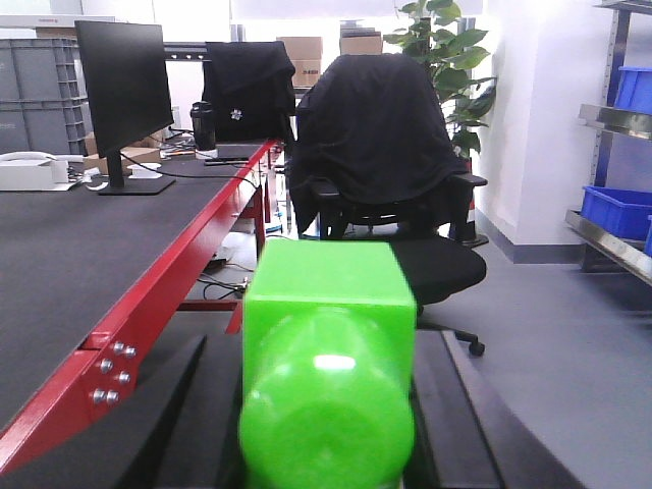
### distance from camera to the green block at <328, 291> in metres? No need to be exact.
approximately 0.1 m

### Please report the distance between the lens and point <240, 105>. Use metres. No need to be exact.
approximately 2.2 m

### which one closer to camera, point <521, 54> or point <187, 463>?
point <187, 463>

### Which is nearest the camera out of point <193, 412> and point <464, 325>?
point <193, 412>

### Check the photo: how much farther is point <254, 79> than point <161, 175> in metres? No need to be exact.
approximately 0.5 m

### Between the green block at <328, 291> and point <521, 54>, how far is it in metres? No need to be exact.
approximately 2.9 m

